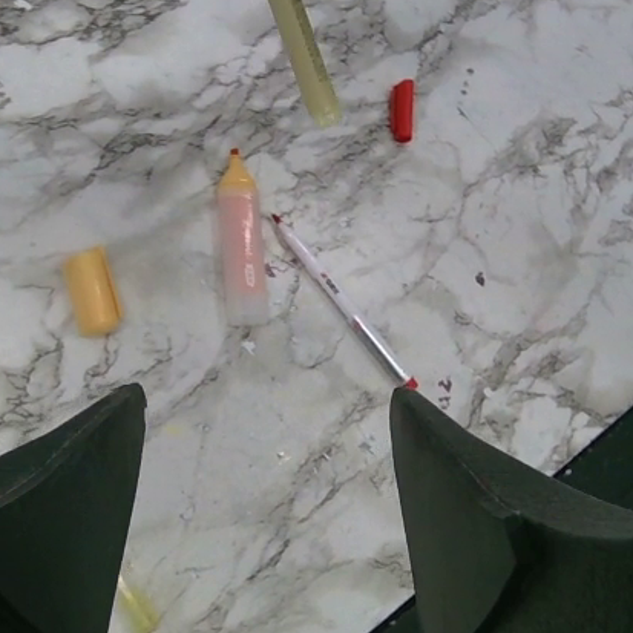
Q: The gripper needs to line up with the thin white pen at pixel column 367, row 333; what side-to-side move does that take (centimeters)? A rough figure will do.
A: right by 5cm
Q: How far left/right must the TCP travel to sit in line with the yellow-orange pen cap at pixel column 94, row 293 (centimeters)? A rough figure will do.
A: left by 9cm
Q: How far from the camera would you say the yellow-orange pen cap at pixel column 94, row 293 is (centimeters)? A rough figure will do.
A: 30cm
